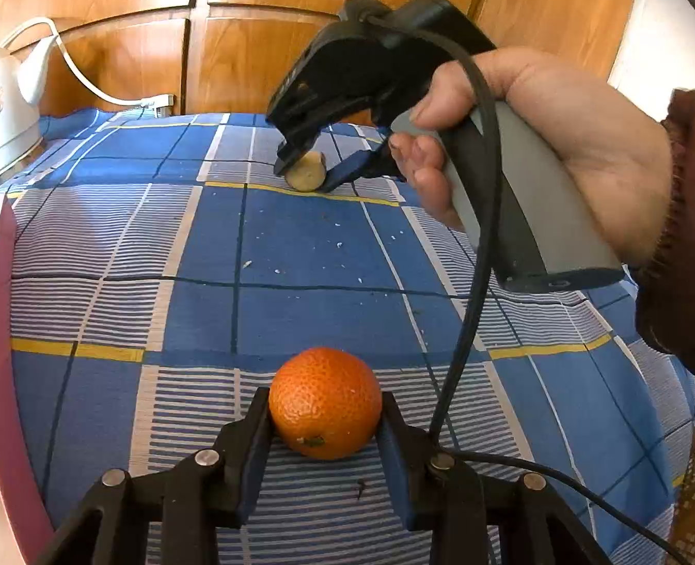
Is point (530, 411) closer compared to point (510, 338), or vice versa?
point (530, 411)

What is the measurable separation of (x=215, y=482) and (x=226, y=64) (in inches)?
18.48

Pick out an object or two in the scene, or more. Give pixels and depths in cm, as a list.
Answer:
- orange [325,403]: 9.1 cm

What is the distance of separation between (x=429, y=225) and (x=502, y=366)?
136 mm

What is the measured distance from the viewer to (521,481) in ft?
0.20

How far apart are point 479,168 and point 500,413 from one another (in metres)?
0.12

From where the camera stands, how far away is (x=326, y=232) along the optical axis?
215 millimetres

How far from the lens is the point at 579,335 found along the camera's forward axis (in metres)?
0.22

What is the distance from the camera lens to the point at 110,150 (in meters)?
0.23

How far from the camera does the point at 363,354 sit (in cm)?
14.9

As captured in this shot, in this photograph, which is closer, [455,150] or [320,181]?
[455,150]

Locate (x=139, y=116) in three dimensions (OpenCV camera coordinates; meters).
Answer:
(-0.274, -0.238, 0.321)

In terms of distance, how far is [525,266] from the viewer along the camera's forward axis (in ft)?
0.26

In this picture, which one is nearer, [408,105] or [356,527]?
[356,527]

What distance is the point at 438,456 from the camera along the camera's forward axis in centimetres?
7.4

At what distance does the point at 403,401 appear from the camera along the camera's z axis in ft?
0.44

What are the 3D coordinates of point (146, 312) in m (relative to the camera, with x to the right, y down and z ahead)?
(-0.096, 0.012, 0.129)

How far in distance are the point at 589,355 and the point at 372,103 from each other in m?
0.25
